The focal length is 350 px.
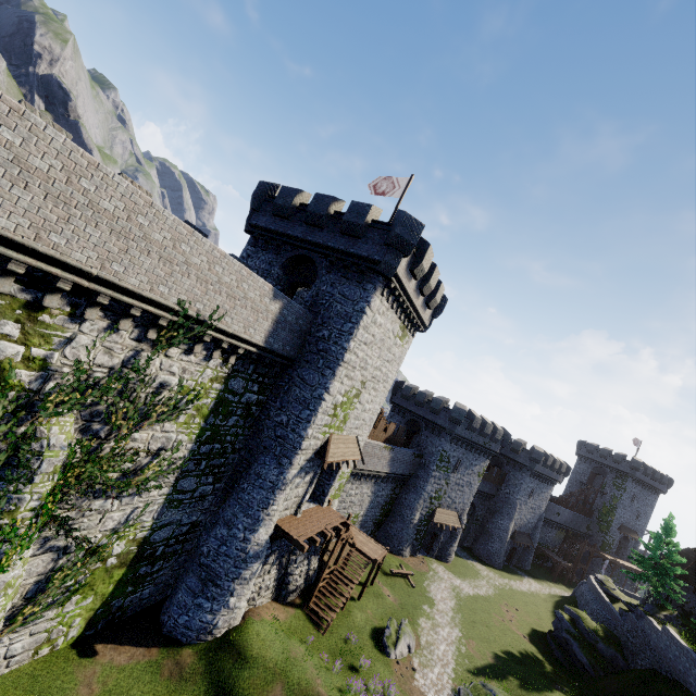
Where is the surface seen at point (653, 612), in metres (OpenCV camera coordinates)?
(28.63, 24.85, 32.66)

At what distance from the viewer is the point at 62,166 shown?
7953 millimetres

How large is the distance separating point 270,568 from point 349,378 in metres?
12.0

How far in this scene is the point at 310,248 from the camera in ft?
64.8

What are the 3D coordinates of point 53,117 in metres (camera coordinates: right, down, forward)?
(-66.57, -52.05, 78.75)

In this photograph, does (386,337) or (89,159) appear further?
(386,337)

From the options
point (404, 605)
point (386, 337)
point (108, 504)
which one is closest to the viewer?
point (108, 504)

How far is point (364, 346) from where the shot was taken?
19.5 m

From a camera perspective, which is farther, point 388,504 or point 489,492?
point 489,492

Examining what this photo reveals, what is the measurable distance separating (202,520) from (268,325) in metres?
10.8

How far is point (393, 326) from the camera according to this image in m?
22.0

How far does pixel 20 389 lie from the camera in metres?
9.27

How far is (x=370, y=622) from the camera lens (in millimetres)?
24125

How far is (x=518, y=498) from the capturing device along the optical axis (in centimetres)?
4922

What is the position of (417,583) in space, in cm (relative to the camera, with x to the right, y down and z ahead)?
(655, 2235, 3303)

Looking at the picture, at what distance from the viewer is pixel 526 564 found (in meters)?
52.3

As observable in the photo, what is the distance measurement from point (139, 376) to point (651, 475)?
83.1m

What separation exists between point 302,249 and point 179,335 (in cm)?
1031

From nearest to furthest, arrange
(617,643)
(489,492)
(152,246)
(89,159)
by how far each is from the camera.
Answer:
(89,159)
(152,246)
(617,643)
(489,492)

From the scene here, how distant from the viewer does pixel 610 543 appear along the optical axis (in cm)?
6150

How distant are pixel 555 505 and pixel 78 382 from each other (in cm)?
6847

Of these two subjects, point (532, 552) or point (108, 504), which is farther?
point (532, 552)

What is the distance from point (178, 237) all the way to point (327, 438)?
13.1 metres
